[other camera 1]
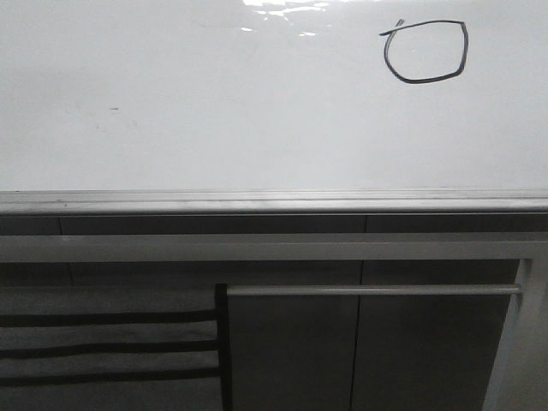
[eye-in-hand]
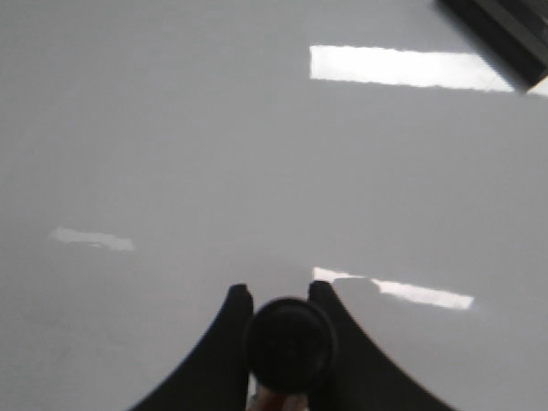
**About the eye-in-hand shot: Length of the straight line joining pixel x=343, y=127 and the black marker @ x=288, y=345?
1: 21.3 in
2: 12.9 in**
2

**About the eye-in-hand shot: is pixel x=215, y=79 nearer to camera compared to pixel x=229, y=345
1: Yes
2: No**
2

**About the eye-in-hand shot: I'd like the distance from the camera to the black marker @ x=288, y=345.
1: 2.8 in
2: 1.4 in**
1

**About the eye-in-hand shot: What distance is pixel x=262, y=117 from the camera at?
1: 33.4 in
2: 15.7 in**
2

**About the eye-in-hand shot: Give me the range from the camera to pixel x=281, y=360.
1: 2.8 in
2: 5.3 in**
1

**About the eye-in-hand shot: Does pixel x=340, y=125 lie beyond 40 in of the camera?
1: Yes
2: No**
2

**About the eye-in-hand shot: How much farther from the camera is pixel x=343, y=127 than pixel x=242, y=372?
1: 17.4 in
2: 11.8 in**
2

